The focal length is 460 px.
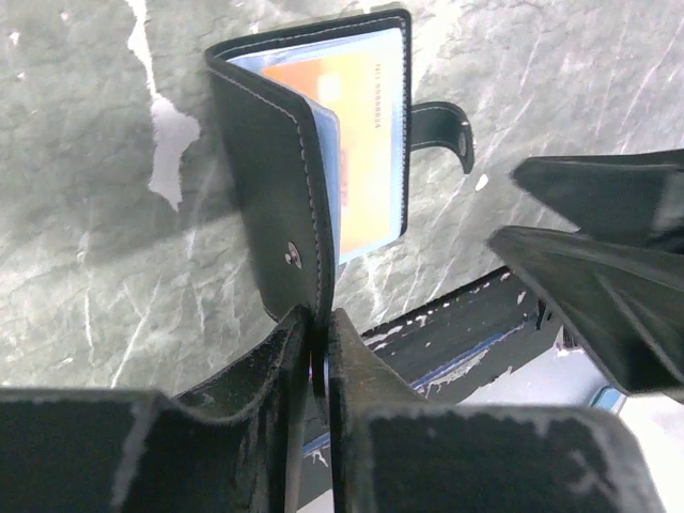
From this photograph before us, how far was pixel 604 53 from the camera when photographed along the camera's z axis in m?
0.281

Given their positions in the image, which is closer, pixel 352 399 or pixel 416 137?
pixel 352 399

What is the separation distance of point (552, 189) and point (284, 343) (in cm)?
13.9

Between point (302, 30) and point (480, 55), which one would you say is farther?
point (480, 55)

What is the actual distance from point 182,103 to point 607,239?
0.590 feet

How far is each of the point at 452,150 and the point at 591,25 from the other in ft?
0.391

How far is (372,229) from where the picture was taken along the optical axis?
0.694ft

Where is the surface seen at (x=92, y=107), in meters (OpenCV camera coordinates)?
(-0.074, -0.044, 0.135)

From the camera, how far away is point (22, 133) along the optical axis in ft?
0.421

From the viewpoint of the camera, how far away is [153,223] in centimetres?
16.2

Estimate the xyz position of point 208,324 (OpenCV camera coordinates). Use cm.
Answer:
(-5.7, 2.9, 19.6)

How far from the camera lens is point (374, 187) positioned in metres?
0.201

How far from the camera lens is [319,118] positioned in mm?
107

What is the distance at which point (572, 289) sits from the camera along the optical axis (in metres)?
0.165

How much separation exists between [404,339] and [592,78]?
0.200 meters

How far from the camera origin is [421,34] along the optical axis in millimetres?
195

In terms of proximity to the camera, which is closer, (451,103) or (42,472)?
(42,472)

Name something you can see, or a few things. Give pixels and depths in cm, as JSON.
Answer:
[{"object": "orange credit card", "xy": [362, 128], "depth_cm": 18.3}]
